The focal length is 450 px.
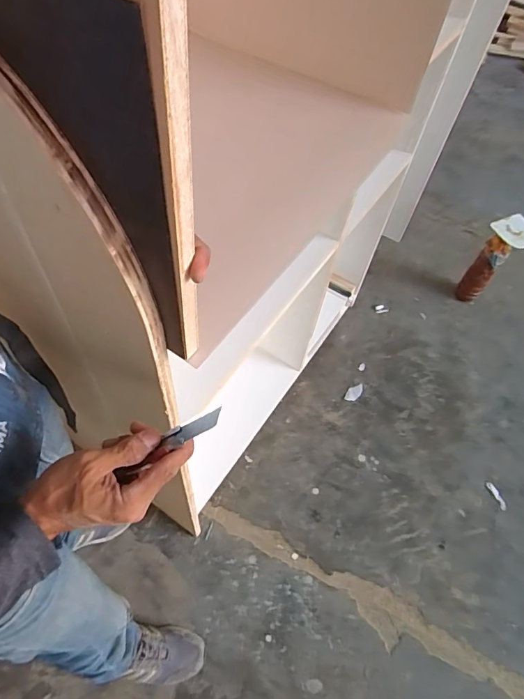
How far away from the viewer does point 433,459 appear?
51.83 inches

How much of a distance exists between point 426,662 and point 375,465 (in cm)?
46.8

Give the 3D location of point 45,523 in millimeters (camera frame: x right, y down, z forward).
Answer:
(-179, 144, 356)

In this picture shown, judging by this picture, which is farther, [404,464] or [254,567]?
[404,464]

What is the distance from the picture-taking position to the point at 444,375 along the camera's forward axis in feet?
4.789

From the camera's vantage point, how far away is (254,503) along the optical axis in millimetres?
1216

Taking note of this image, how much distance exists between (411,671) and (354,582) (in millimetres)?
214

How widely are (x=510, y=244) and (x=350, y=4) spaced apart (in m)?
0.927

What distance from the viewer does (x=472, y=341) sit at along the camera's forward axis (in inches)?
60.27

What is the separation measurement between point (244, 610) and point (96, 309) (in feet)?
3.093

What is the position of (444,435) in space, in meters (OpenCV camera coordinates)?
(0.541, 0.258, 1.354)

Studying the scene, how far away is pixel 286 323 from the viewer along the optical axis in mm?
1231

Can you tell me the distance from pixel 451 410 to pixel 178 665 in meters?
1.013

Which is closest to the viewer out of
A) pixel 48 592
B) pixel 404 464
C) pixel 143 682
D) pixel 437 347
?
pixel 48 592

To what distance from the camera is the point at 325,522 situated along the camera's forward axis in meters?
1.199

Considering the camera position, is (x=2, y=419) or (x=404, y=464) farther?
(x=404, y=464)

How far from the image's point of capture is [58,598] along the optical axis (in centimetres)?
49.2

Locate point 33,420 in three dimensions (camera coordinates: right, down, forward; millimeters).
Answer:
(-247, 77, 466)

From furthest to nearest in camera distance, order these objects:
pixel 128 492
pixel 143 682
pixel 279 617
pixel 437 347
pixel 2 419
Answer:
pixel 437 347, pixel 279 617, pixel 143 682, pixel 2 419, pixel 128 492

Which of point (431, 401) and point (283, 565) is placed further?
point (431, 401)

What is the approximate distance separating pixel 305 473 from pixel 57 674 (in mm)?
755

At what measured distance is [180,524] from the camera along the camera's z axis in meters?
1.168

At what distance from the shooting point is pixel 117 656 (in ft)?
2.513
